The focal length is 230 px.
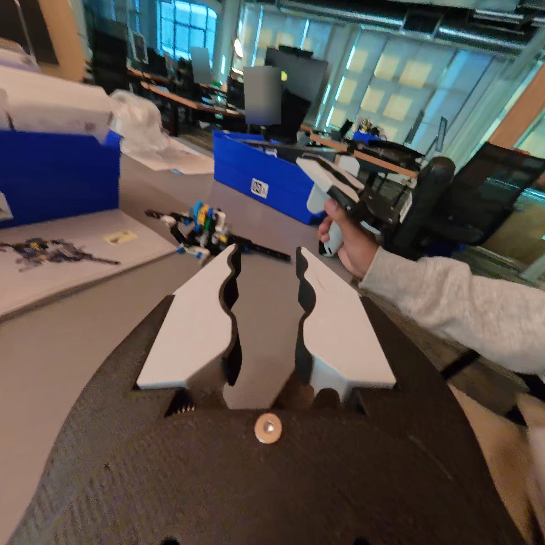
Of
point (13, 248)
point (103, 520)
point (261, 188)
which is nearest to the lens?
point (103, 520)

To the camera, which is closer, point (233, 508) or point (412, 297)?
point (233, 508)

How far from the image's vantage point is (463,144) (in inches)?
177.24

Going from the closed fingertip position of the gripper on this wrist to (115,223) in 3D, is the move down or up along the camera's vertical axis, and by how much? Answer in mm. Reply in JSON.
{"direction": "up", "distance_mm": 52}

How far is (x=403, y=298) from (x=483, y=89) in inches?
274.76

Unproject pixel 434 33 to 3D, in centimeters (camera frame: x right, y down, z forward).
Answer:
(295.1, -435.1, 416.0)

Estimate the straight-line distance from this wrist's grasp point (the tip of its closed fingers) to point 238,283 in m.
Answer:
0.057

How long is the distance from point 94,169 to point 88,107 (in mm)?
67

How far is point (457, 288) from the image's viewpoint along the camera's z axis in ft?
1.031

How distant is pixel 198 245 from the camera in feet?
1.025

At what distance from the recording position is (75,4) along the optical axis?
15.751 ft

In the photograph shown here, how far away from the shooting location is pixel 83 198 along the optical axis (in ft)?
0.957

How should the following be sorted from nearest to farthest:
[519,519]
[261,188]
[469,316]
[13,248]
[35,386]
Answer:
[35,386], [519,519], [13,248], [469,316], [261,188]

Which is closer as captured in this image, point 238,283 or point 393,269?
point 238,283

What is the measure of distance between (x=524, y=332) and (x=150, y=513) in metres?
0.408

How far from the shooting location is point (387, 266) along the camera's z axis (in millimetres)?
332

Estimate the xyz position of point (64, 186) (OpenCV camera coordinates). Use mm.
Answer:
(-243, -101, 268)

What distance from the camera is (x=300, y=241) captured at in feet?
1.388

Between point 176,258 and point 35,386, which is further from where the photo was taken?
point 176,258

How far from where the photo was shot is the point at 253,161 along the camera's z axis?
19.07 inches

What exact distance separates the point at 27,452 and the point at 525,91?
3107 millimetres

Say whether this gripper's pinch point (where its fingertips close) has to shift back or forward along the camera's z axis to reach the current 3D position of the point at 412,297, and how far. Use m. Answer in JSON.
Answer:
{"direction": "forward", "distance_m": 0.178}

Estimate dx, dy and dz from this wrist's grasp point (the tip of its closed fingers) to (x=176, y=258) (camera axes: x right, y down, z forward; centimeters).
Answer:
(-12.2, -0.3, 13.8)

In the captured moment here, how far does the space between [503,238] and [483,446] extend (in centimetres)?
464.9

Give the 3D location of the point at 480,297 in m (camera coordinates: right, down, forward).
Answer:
(0.279, 0.033, 0.307)

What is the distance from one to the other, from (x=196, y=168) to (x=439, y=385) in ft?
2.151

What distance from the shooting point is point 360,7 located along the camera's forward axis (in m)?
4.405
